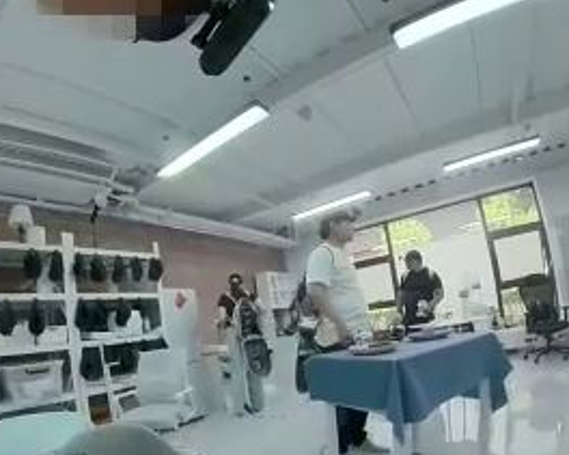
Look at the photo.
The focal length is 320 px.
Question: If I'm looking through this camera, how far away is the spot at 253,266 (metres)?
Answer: around 5.62 metres

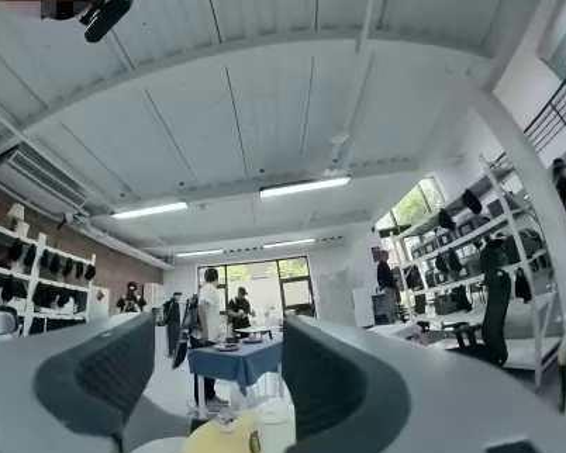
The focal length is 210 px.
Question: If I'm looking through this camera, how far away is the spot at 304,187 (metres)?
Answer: around 2.78 metres

